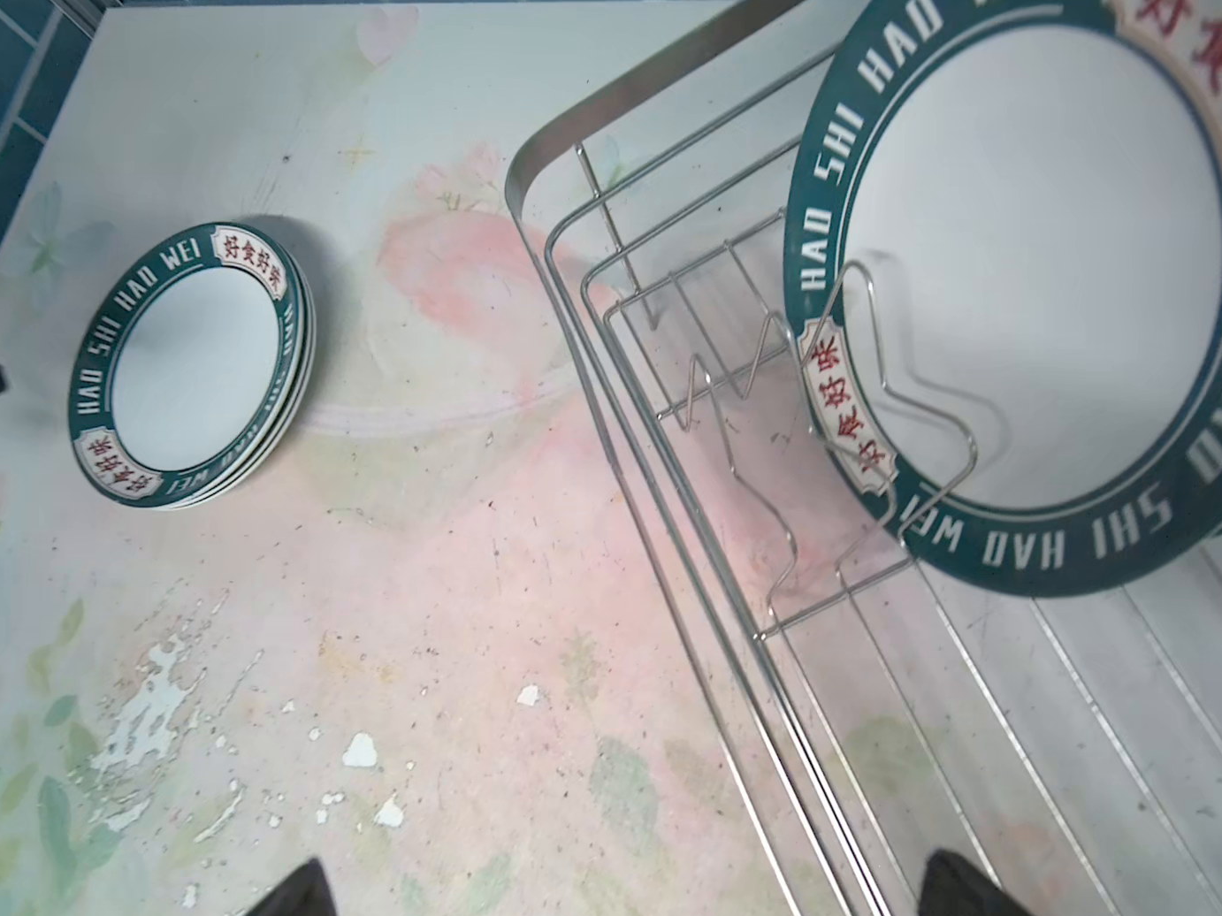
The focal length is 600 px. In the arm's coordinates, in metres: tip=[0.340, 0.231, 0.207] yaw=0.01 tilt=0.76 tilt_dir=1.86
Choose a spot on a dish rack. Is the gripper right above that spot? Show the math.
Dish rack: at (1179, 746)
Where the gripper would land: (720, 775)
Gap right in the image ≈ 0.181 m
Gap up in the image ≈ 0.014 m
Image right, in the arm's axes = (cos(yaw), sin(yaw)) = (cos(0.01), sin(0.01)) = (1.000, 0.010)
Image up, in the arm's axes = (-sin(yaw), cos(yaw)) = (-0.010, 1.000)
Move = gap right · image right + gap up · image up = 0.181 · (1.000, 0.010) + 0.014 · (-0.010, 1.000) = (0.181, 0.016) m
Goal = tip + move = (0.340, 0.231) + (0.181, 0.016) = (0.521, 0.247) m
Distance to move = √(0.181² + 0.016²) = 0.182 m
Lined up (within 0.02 m)? 0.182 ≥ 0.02, so no
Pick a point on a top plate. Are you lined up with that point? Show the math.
Top plate: at (1067, 164)
Where the gripper would land: (720, 775)
Gap right in the image ≈ 0.112 m
Gap up in the image ≈ 0.159 m
Image right, in the arm's axes = (cos(yaw), sin(yaw)) = (cos(0.01), sin(0.01)) = (1.000, 0.010)
Image up, in the arm's axes = (-sin(yaw), cos(yaw)) = (-0.010, 1.000)
Move = gap right · image right + gap up · image up = 0.112 · (1.000, 0.010) + 0.159 · (-0.010, 1.000) = (0.110, 0.160) m
Goal = tip + move = (0.340, 0.231) + (0.110, 0.160) = (0.450, 0.391) m
Distance to move = √(0.110² + 0.160²) = 0.194 m
Lined up (within 0.02 m)? 0.194 ≥ 0.02, so no
